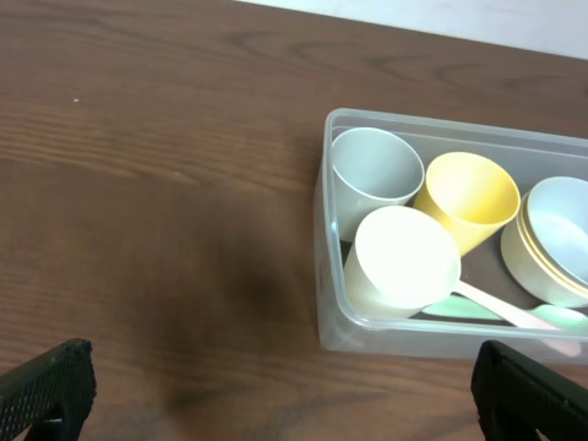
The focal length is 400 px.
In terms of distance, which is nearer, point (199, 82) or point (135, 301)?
point (135, 301)

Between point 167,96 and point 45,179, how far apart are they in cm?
16.0

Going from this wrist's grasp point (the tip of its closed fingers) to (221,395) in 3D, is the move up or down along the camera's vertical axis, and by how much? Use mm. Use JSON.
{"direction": "down", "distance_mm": 92}

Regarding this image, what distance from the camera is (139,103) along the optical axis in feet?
1.42

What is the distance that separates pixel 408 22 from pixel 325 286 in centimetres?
47.1

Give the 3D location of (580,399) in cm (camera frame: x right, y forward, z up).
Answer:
(4.7, 6.7, -3.0)

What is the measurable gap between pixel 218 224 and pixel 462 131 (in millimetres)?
230

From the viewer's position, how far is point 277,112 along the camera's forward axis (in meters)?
0.46

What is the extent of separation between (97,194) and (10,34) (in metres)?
0.27

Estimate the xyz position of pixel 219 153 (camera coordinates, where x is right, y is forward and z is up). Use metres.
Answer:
(-0.077, 0.412, 0.069)

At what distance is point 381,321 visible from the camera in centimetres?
23.6

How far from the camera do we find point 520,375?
0.08 meters

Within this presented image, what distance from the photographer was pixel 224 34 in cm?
52.7

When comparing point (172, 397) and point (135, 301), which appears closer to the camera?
point (172, 397)

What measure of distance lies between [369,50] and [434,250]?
38.3 cm

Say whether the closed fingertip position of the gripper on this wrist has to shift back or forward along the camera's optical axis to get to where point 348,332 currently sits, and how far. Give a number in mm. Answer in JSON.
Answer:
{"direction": "forward", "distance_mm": 173}

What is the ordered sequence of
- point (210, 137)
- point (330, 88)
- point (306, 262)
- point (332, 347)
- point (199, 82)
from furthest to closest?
point (330, 88) → point (199, 82) → point (210, 137) → point (306, 262) → point (332, 347)

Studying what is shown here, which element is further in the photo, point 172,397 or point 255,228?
point 255,228

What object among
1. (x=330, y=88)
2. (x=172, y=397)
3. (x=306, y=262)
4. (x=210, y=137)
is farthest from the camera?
(x=330, y=88)

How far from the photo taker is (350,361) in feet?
1.04

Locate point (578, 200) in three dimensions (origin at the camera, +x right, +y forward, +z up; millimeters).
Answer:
(271, 388, 19)

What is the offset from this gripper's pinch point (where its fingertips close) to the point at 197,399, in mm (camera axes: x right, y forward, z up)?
(-64, 185, -94)

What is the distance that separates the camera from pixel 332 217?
0.892 feet

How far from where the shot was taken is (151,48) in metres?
0.49

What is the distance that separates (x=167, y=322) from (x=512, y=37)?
0.64m

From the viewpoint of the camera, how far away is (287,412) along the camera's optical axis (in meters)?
0.29

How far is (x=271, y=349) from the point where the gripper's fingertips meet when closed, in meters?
0.23
